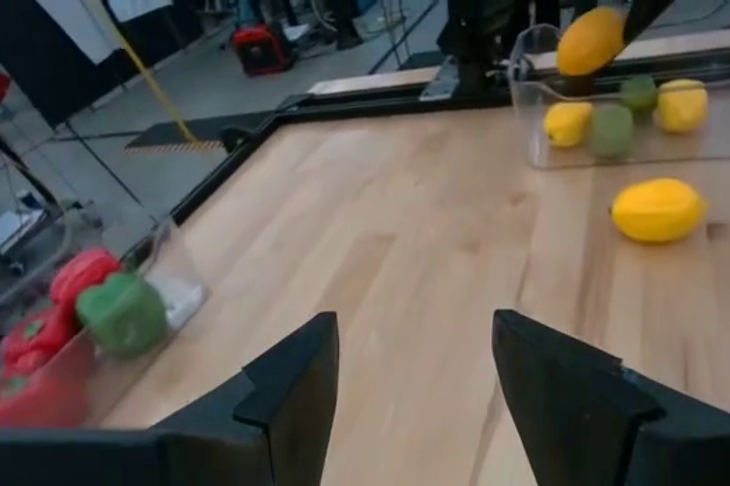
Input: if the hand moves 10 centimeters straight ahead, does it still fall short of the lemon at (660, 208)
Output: Yes.
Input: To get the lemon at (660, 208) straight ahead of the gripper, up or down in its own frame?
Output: Down.
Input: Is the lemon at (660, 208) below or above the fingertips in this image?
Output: Above.
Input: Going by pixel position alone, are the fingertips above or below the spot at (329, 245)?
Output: Below.
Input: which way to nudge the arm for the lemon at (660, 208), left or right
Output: Right.
